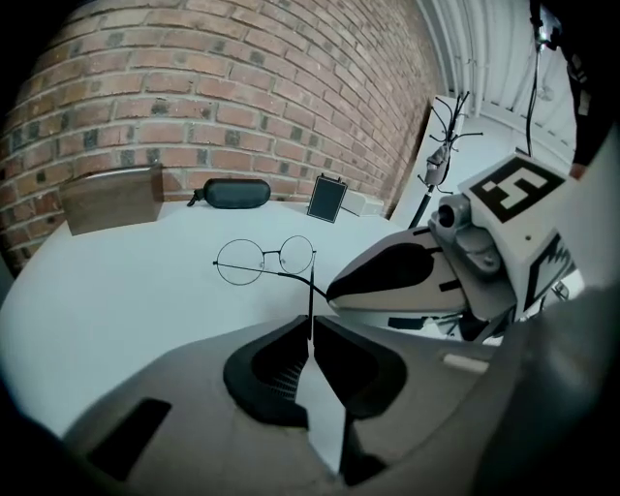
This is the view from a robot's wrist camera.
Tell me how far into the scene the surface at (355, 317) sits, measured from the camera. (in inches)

4 inches

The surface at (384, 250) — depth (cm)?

12 centimetres

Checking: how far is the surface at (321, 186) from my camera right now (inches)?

15 inches

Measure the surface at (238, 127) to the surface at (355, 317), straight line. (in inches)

18 inches

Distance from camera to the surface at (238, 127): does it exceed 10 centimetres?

yes

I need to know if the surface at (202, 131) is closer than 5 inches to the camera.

no

